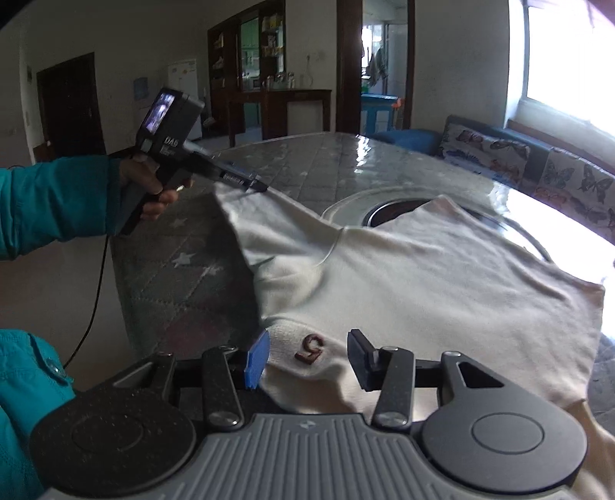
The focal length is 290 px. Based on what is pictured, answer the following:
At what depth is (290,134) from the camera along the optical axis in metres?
3.037

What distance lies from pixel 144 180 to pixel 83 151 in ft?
14.615

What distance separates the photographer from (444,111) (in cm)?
171.8

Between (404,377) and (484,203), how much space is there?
0.456m

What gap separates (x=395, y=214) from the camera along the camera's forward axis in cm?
36.6

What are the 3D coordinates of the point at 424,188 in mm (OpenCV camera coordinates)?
(200, -132, 445)

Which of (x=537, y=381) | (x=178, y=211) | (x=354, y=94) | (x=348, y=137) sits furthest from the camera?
(x=354, y=94)

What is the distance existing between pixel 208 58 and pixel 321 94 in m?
2.817

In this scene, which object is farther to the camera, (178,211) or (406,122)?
(406,122)

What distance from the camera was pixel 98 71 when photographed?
103.63 inches

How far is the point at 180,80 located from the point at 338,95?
2.703m

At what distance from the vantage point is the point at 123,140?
350.3 cm

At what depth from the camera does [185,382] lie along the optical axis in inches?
3.34

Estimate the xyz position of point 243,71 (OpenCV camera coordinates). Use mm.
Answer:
(-1025, -3132, 3759)

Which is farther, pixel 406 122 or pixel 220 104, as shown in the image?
pixel 220 104

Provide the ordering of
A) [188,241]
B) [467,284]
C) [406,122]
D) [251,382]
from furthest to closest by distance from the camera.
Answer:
[406,122] > [188,241] > [467,284] > [251,382]

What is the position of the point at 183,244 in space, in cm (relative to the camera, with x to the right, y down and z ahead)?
(-14.0, -2.5, 30.4)

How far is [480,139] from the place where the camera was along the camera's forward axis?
1429mm

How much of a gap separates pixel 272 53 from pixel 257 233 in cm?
373.5

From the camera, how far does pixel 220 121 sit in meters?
3.994

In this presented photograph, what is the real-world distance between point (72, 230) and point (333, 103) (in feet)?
9.233

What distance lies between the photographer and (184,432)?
4.9cm

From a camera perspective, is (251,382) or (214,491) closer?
(214,491)
